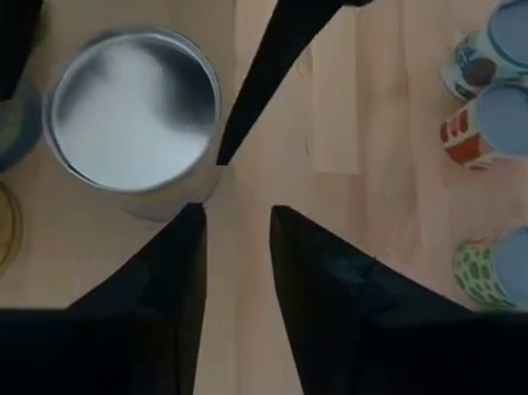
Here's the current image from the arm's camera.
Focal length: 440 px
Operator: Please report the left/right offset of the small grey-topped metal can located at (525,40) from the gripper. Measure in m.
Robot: Right 0.240 meters.
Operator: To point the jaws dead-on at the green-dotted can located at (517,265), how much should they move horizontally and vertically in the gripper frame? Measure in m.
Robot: Right 0.223 meters / down 0.137 meters.
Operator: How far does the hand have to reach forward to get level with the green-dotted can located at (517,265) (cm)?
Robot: 18.4 centimeters.
